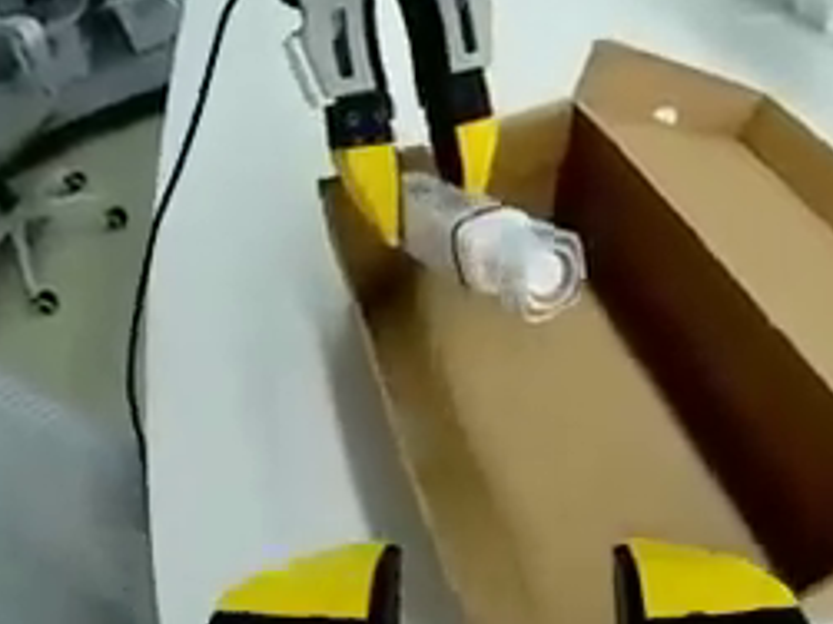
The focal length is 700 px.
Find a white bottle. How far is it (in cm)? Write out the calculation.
Position in the image: (506, 253)
Opposite edges: (468, 286), (503, 207)
Apparent span = √((503 - 468)² + (286 - 207)²) = 86 px
True span ≈ 3.0 cm
Depth = focal length · true span / apparent span = 700 · 3.0 / 86 = 24.4 cm
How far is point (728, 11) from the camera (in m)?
0.654
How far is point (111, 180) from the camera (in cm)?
195.5
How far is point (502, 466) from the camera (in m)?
0.327
